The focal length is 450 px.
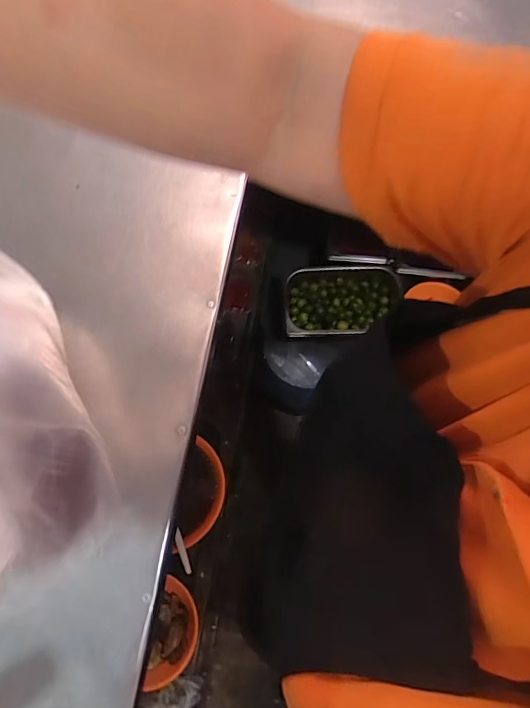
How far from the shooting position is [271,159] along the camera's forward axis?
24.7 cm

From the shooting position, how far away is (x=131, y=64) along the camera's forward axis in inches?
7.61

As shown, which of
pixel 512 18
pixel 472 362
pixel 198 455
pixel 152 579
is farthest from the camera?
pixel 198 455

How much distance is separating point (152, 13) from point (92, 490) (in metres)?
0.299

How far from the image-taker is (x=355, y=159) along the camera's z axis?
228 mm

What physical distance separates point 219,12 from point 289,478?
137.0 cm

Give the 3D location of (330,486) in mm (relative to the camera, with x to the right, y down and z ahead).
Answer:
(213, 428, 1453)

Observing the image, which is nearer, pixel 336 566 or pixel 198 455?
pixel 198 455

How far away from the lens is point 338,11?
2.175 feet

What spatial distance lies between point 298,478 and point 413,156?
52.56 inches

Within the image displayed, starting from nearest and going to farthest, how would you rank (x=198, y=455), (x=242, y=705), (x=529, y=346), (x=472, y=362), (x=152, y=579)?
(x=529, y=346) < (x=472, y=362) < (x=152, y=579) < (x=198, y=455) < (x=242, y=705)

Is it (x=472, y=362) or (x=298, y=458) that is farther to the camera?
(x=298, y=458)

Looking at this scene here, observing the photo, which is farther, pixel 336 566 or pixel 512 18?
pixel 336 566

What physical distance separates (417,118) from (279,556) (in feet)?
4.411

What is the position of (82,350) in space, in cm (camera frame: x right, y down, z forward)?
(-20.3, -0.4, 49.6)

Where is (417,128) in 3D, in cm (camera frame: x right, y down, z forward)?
(7.2, -10.6, 21.1)

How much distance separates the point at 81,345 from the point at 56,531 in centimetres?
23.8

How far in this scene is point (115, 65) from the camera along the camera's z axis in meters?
0.192

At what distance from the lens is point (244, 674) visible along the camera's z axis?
1.301 m

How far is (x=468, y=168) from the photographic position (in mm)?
211

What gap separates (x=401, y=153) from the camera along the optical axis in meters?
0.218

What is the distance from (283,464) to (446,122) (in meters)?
1.338

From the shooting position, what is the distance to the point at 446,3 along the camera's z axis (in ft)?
2.114
